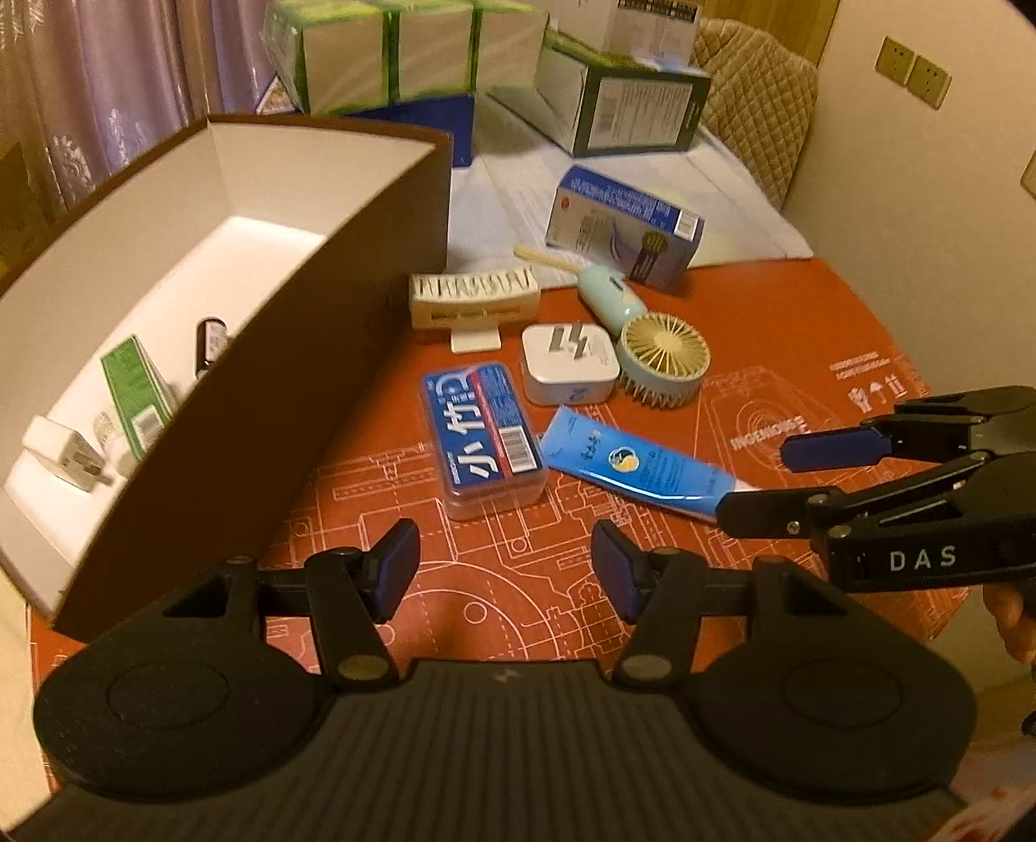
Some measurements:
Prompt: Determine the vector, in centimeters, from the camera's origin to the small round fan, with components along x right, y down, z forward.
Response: (9.8, -3.2, 29.4)

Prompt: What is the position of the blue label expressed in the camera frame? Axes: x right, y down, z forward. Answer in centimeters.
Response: (-1.2, 1.5, 24.9)

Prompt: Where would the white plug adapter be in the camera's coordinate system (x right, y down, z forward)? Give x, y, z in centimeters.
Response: (3.7, -2.6, 28.9)

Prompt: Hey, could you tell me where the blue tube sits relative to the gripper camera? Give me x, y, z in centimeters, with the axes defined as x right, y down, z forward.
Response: (7.2, 3.4, 27.0)

